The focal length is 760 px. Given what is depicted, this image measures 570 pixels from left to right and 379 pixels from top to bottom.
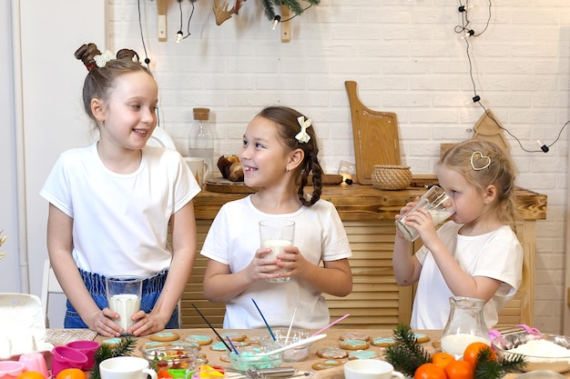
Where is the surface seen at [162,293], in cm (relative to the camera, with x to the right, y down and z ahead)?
(-35, 30, 219)

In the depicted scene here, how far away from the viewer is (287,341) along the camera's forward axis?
1647 mm

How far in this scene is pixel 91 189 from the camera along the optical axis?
2.26m

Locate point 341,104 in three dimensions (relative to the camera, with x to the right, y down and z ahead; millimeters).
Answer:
(284, -423, 3811)

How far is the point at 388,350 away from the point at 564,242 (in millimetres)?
2742

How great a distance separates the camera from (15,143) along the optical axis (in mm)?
3533

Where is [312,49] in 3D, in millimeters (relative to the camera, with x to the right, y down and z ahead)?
(137, -693, 3768)

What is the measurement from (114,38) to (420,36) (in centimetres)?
150

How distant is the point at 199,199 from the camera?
10.6 ft

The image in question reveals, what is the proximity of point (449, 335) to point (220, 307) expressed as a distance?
191 cm

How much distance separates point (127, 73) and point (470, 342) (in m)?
1.30

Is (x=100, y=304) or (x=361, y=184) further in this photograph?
(x=361, y=184)

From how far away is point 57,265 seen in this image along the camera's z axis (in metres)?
2.21

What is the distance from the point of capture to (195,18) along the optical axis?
370 cm

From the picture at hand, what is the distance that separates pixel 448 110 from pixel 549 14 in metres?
0.69

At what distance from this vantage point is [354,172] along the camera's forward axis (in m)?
3.79

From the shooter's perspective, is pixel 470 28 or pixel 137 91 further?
pixel 470 28

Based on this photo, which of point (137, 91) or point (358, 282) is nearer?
point (137, 91)

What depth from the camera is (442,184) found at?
233 centimetres

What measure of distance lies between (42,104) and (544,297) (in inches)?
105

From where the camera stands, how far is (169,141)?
3402mm

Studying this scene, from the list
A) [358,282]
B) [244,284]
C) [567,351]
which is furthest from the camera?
[358,282]

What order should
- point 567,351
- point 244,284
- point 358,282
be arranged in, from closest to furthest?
point 567,351 < point 244,284 < point 358,282
